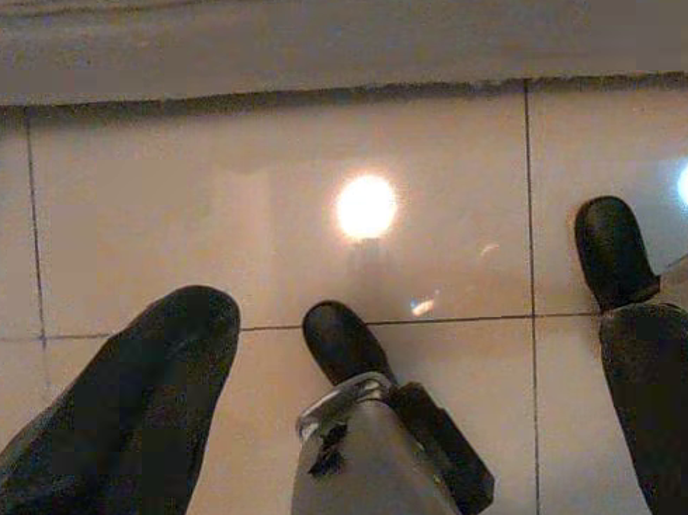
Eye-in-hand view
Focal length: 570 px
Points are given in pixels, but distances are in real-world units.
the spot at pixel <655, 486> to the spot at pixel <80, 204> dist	0.66 m
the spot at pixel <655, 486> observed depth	0.08 m
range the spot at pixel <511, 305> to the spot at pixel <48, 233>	0.52 m
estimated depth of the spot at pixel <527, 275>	0.63 m
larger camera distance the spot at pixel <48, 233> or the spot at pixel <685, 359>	the spot at pixel <48, 233>
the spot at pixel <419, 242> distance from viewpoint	0.63 m
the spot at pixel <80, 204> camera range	0.64 m
